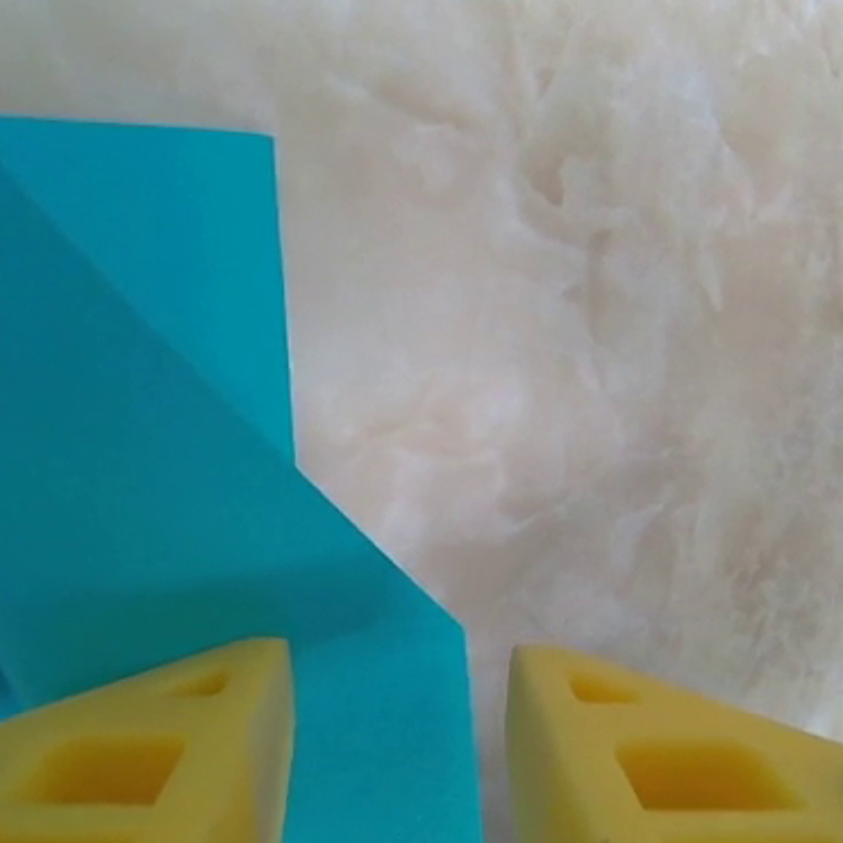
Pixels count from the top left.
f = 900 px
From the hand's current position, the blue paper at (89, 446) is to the left.
